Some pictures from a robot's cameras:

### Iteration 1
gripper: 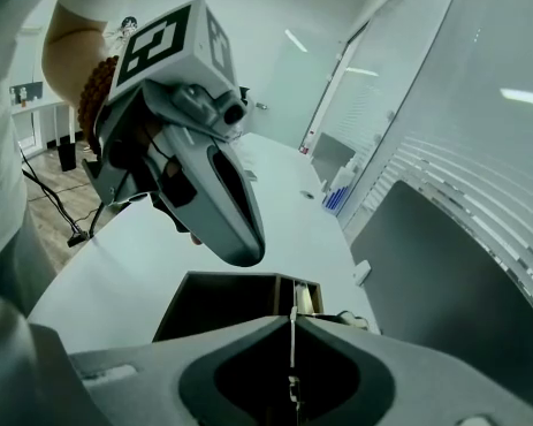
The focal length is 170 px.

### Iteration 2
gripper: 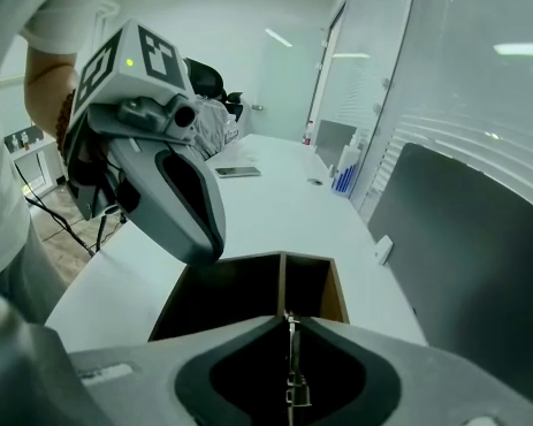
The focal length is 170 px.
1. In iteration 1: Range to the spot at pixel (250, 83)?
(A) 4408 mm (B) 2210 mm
B
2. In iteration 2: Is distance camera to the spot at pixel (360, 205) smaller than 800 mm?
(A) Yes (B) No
A
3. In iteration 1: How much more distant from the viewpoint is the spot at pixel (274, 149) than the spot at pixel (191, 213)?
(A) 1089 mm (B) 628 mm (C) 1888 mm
A
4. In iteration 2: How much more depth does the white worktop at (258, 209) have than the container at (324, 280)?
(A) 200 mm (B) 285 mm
B
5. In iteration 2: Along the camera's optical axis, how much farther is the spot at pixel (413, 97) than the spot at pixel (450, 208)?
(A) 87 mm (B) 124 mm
B
